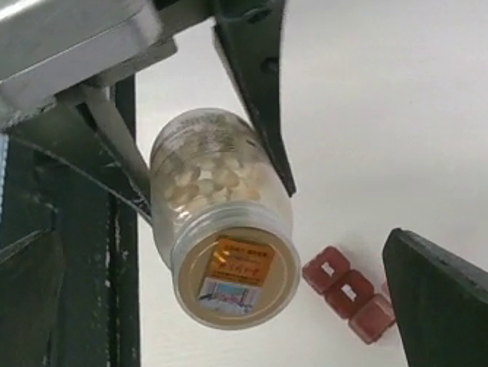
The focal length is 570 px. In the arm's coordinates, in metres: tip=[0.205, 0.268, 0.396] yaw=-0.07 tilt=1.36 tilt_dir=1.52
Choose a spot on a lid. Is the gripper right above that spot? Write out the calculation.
Lid: pixel (235, 258)
Going straight down, the gripper lands at: (235, 275)
Offset right in the image ~ 0.001 m
Offset up in the image ~ 0.004 m
Image right, in the arm's axes = (cos(yaw), sin(yaw)) = (cos(-0.07), sin(-0.07)) = (0.998, -0.070)
Image up, in the arm's axes = (-sin(yaw), cos(yaw)) = (0.070, 0.998)
Move = offset right * image right + offset up * image up = 0.001 * (0.998, -0.070) + 0.004 * (0.070, 0.998) = (0.001, 0.004) m
Goal = tip + move = (0.205, 0.268) + (0.001, 0.004) = (0.206, 0.272) m
Distance to move = sqrt(0.001**2 + 0.004**2) = 0.004 m
Lined up (within 0.02 m)? 0.004 < 0.02, so yes
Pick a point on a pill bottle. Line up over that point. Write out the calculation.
Pill bottle: pixel (222, 206)
Going straight down, the gripper lands at: (235, 275)
Offset right in the image ~ -0.003 m
Offset up in the image ~ 0.020 m
Image right, in the arm's axes = (cos(yaw), sin(yaw)) = (cos(-0.07), sin(-0.07)) = (0.998, -0.070)
Image up, in the arm's axes = (-sin(yaw), cos(yaw)) = (0.070, 0.998)
Move = offset right * image right + offset up * image up = -0.003 * (0.998, -0.070) + 0.020 * (0.070, 0.998) = (-0.002, 0.020) m
Goal = tip + move = (0.205, 0.268) + (-0.002, 0.020) = (0.203, 0.288) m
Distance to move = sqrt((-0.002)**2 + 0.020**2) = 0.02010 m
Already lined up (within 0.02 m)? 0.02010 >= 0.02, so no
